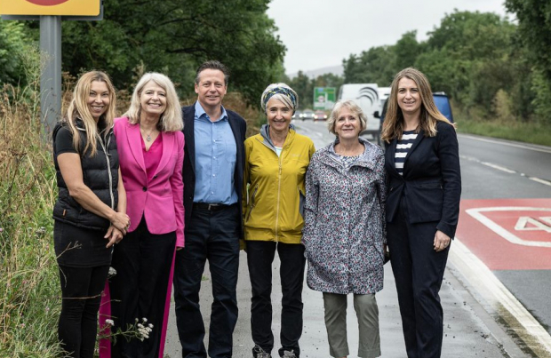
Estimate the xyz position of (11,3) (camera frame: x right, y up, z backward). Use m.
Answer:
(-1.97, 1.31, -6.71)

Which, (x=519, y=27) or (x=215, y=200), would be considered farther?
(x=519, y=27)

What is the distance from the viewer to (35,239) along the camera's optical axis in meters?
6.11

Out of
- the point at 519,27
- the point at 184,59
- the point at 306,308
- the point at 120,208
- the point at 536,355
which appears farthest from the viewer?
the point at 519,27

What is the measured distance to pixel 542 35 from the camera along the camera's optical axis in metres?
35.4

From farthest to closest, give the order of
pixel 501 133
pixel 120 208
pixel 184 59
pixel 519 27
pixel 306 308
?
pixel 501 133, pixel 519 27, pixel 184 59, pixel 306 308, pixel 120 208

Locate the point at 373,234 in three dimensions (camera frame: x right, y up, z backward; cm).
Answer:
(61, -34, -569)

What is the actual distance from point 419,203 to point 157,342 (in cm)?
179

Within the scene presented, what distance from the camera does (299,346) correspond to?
19.7 ft

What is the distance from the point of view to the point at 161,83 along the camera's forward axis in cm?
534

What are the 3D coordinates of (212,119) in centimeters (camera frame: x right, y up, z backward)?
(-39, 37, -569)

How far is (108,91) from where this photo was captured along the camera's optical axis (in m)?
5.13

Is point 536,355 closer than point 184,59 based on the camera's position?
Yes

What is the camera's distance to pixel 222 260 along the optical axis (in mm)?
5679

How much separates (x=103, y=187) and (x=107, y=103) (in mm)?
499

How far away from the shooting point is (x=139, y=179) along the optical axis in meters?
5.30

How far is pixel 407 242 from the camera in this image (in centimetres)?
568

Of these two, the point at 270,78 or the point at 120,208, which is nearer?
the point at 120,208

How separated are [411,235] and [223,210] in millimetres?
1168

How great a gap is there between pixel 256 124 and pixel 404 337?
59.9 feet

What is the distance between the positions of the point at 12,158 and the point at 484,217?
8.90 m

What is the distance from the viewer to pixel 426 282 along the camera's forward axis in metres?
5.57

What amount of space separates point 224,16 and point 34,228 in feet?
62.7
